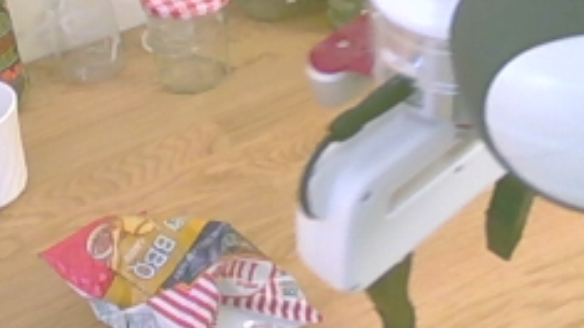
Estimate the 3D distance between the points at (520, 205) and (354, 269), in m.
0.147
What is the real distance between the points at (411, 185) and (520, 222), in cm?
14.0
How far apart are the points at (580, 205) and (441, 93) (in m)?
0.123
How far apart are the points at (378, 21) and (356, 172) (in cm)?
6.4
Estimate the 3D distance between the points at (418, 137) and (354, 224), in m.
0.047
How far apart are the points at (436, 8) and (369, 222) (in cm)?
10.2
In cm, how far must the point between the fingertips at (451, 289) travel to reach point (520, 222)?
5.6
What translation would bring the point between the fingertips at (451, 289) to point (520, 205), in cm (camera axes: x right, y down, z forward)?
3.4, -5.1, -2.2
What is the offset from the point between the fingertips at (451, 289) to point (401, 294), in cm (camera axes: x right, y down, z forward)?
-3.8, -0.8, -6.5
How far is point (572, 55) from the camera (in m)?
0.265
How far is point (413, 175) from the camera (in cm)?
44.5
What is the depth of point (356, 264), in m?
0.445
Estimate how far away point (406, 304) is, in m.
0.515
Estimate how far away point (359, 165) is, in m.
0.417
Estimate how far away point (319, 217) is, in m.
0.428
